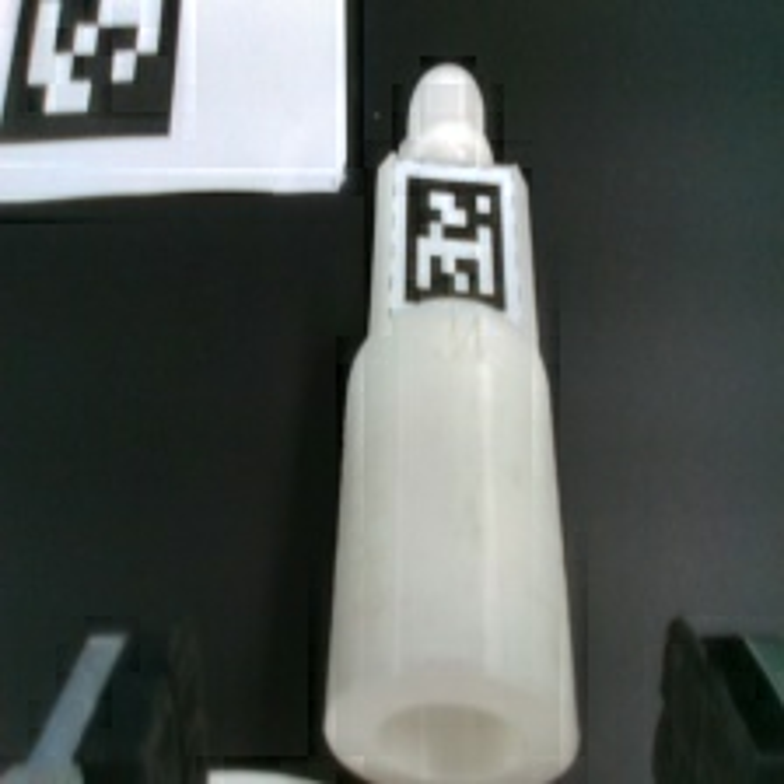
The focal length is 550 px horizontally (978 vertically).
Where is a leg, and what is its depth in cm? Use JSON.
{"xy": [449, 456], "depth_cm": 9.4}
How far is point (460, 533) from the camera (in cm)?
9.0
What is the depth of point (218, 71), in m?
0.16
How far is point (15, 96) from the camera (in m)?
0.16
